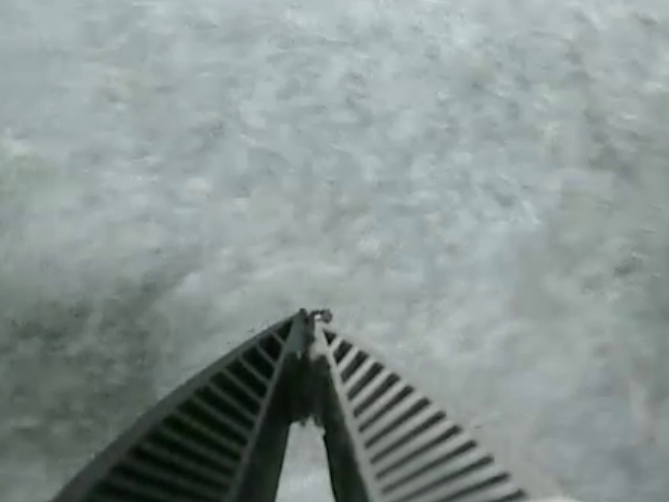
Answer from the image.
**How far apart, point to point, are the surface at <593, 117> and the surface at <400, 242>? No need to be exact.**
roughly 67 mm

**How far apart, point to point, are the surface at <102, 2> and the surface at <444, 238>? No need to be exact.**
roughly 131 mm

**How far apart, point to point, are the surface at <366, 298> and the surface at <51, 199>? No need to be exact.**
roughly 96 mm

